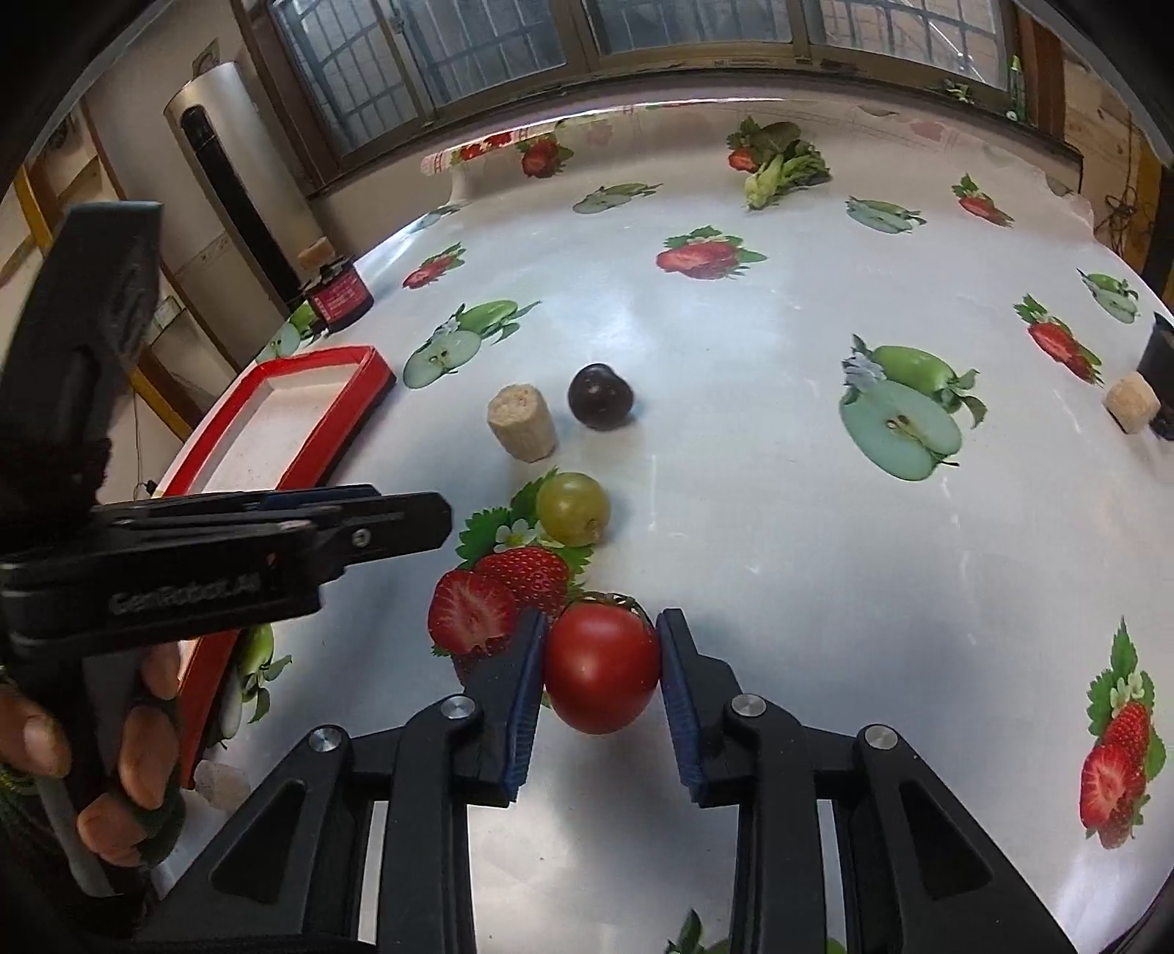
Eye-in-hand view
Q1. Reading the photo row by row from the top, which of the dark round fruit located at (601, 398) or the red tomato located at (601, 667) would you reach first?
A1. The dark round fruit

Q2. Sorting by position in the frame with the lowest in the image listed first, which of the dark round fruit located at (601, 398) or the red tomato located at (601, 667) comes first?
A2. The red tomato

